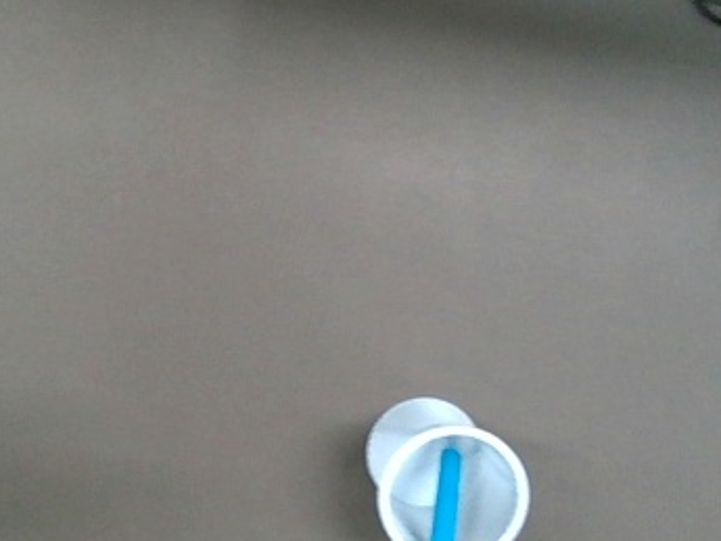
(1) what depth is the spot at pixel x=588, y=491 at
A rough figure will do.
Solution: 61 cm
(2) What's the depth to the spot at pixel x=368, y=42? A rough figure will do.
Solution: 57 cm
(3) What's the distance from my viewpoint to the spot at pixel x=479, y=255? A rough figure will do.
Solution: 59 cm
